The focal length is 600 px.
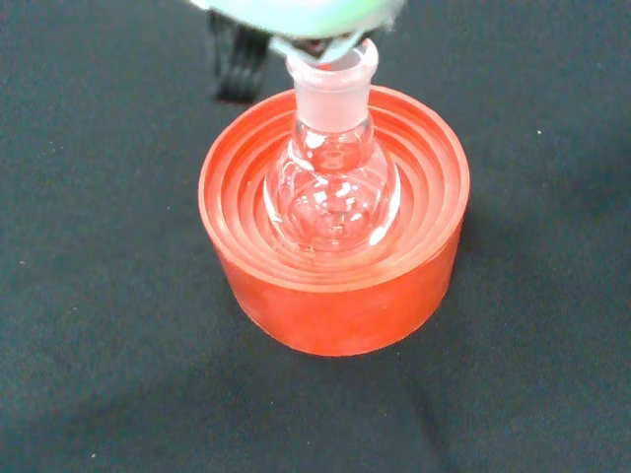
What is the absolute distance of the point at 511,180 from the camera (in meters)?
0.266

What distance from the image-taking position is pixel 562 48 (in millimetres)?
311

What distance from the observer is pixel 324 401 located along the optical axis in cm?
21.6

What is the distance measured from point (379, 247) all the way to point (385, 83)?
127 mm

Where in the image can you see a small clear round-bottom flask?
(332,178)

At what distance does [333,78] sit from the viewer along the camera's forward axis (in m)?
0.169

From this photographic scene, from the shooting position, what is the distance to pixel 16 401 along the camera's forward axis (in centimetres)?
22.5

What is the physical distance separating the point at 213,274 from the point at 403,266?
9.3 centimetres

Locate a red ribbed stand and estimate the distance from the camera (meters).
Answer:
[334,296], 0.187 meters

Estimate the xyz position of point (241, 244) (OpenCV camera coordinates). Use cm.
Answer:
(-2.6, 0.3, 20.6)

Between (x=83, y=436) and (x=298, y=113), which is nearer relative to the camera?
(x=298, y=113)

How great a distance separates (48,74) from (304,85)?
0.218m

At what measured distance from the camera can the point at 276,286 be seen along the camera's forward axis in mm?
189

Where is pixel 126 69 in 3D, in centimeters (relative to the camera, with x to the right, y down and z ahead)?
(-10.4, -9.1, 32.9)

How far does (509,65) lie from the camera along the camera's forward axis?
0.308 metres

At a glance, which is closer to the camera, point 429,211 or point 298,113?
point 298,113

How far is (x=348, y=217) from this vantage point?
210mm

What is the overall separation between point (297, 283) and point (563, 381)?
0.102 metres

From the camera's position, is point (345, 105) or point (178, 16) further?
point (178, 16)
